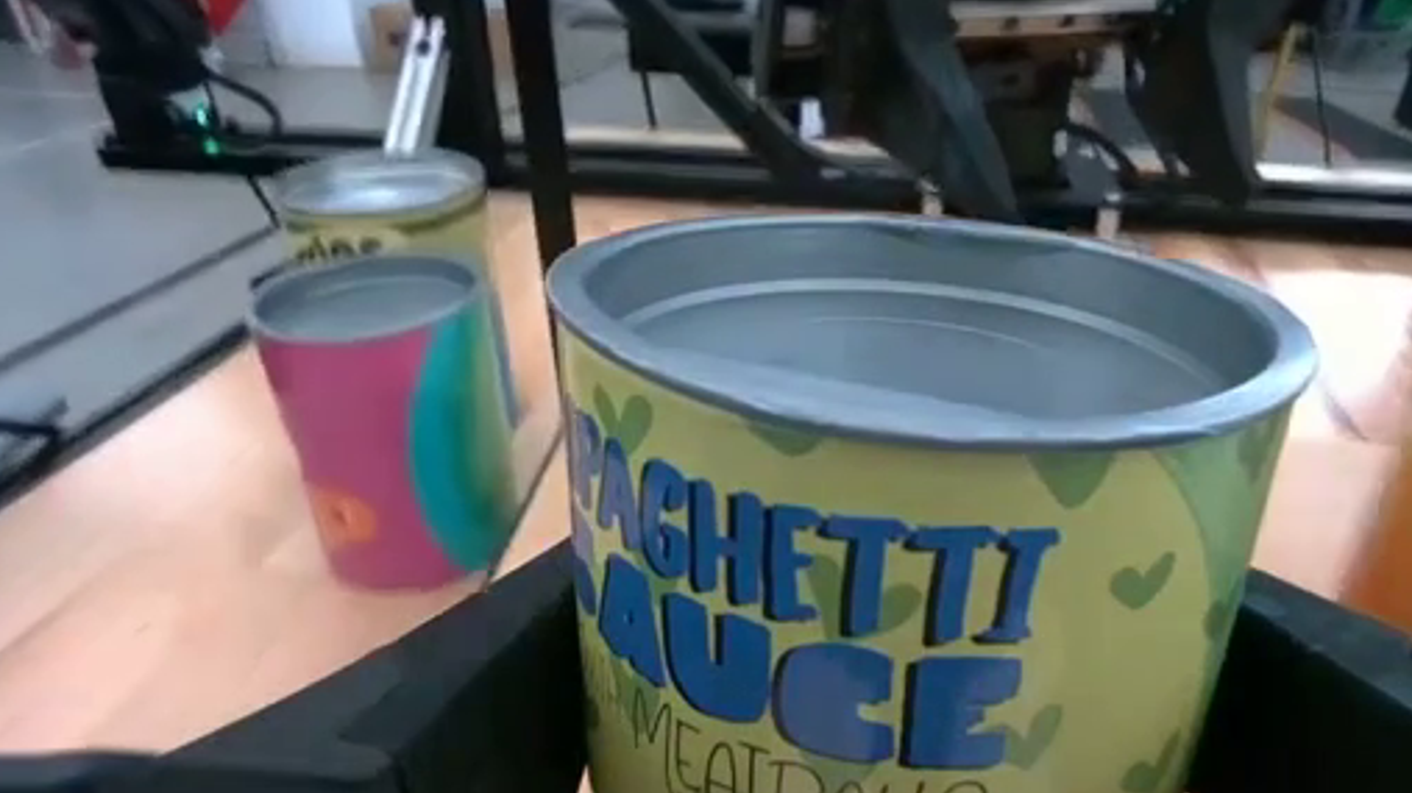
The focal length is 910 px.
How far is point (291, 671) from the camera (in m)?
0.241
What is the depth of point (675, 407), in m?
0.062
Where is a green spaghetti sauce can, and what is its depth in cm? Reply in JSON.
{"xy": [914, 538], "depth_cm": 5.9}
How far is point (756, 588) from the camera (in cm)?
6.4
